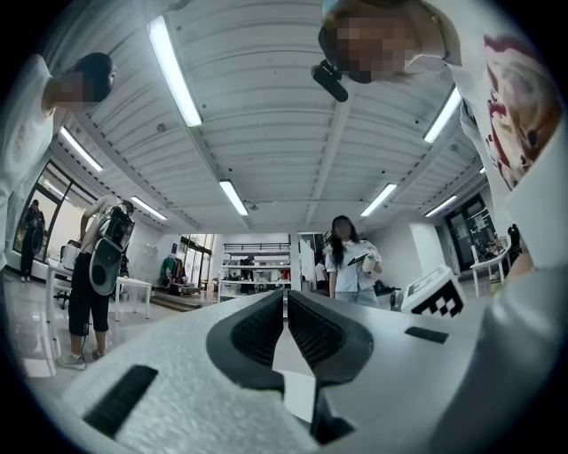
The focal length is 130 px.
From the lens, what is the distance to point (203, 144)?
5.528ft

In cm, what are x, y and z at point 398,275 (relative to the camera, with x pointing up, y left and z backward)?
(-178.4, -410.7, -380.2)

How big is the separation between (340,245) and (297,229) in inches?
126.37

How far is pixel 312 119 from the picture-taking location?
1515 mm

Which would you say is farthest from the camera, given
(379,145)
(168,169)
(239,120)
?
(168,169)

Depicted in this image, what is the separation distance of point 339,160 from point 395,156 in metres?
1.147

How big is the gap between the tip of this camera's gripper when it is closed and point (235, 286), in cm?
400.0

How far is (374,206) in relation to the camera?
107.80 inches

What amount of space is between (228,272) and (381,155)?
466.8 cm

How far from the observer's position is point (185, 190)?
2.691 meters

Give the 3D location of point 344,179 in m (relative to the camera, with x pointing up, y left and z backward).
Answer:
(0.989, -1.272, -2.622)

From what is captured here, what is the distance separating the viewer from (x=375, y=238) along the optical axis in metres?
4.970

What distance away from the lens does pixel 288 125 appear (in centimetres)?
160.5

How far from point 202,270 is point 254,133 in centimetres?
589.4

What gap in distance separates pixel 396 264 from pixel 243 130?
5899 millimetres

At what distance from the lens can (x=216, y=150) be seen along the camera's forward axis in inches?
74.05

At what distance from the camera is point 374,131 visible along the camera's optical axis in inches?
62.37

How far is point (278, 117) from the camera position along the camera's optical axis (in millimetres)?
1495

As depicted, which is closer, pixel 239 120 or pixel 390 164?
pixel 239 120

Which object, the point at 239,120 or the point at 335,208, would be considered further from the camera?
the point at 335,208

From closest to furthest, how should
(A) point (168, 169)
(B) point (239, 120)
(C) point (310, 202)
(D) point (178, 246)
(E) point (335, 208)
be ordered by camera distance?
(B) point (239, 120)
(A) point (168, 169)
(C) point (310, 202)
(E) point (335, 208)
(D) point (178, 246)

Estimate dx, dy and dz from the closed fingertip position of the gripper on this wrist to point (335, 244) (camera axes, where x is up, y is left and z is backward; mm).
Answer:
(-129, -488, -1162)

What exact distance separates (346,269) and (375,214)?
12.610ft

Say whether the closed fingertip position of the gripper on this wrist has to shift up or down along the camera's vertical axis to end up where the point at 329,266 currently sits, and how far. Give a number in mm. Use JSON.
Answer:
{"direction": "down", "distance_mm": 330}

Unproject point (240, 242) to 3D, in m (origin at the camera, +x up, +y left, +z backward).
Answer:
(-0.644, 1.738, -5.022)

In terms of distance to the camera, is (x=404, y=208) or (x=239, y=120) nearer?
(x=239, y=120)

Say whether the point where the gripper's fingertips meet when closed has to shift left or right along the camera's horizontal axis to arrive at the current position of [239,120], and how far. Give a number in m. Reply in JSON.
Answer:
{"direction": "left", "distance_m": 0.625}
